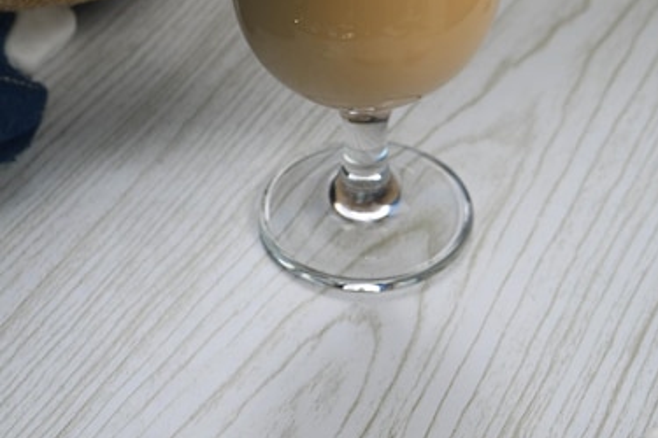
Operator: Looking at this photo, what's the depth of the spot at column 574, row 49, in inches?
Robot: Its depth is about 31.9 in.
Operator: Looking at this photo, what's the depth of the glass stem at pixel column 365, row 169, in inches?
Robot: Its depth is about 29.2 in.
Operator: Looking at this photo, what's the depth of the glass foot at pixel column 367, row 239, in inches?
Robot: Its depth is about 29.1 in.
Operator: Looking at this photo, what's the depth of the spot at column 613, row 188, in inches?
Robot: Its depth is about 29.5 in.
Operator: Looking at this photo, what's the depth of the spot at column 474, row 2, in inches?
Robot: Its depth is about 27.1 in.
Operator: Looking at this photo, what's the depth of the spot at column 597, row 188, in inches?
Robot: Its depth is about 29.5 in.
